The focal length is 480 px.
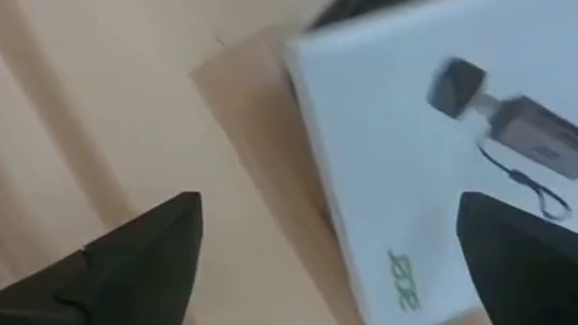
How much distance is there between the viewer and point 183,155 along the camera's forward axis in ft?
0.464

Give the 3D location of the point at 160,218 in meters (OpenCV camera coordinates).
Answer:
(-0.024, 0.010, 0.089)

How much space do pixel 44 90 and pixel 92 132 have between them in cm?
1.9

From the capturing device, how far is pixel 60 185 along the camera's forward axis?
13.8 cm

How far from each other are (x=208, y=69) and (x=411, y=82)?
6.3cm

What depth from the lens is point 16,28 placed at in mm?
136

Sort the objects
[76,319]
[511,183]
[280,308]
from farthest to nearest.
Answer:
[280,308] > [511,183] > [76,319]

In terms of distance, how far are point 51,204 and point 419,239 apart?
4.06 inches

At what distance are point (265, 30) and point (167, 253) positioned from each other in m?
0.082

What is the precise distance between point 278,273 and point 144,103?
64mm

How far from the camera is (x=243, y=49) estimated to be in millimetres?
143

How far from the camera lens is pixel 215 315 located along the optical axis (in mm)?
143

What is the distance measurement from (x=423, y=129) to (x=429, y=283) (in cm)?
4.3

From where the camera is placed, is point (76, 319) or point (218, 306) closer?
point (76, 319)

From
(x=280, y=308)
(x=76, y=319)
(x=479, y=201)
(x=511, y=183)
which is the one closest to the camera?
(x=76, y=319)

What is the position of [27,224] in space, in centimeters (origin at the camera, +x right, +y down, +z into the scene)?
(-7.5, 1.8, 13.7)

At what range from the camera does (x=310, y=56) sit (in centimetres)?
10.3

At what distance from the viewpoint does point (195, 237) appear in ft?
0.333

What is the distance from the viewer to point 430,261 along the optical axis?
0.127 m

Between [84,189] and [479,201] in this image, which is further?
[84,189]

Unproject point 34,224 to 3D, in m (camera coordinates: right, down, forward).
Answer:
(-0.073, 0.018, 0.137)

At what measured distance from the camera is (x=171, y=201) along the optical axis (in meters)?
0.099

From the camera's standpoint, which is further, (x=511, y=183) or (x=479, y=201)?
(x=511, y=183)
